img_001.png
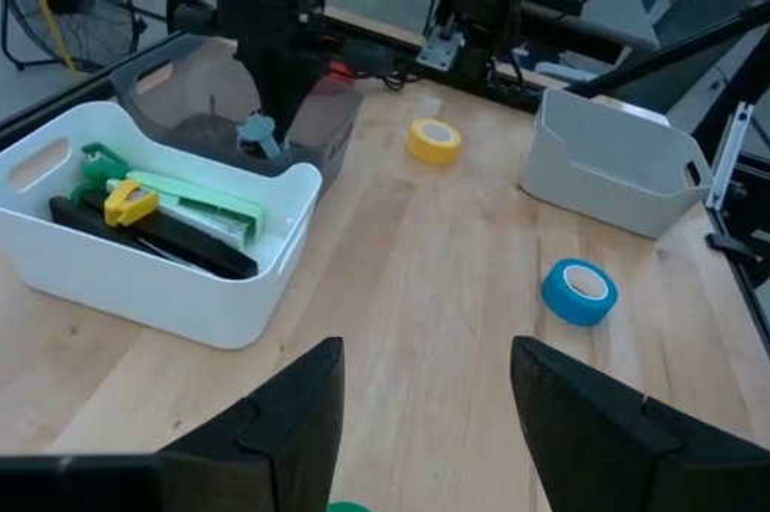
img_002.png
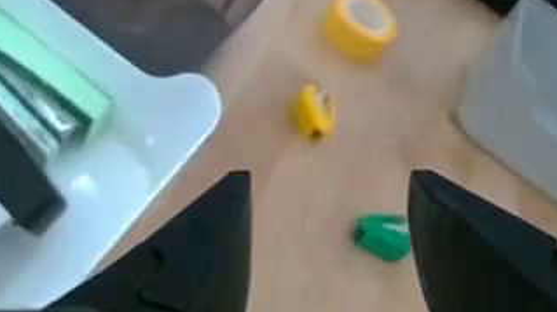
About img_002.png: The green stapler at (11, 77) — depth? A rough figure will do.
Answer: Around 28 centimeters.
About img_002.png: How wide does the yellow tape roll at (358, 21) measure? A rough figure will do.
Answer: Something like 6 centimeters.
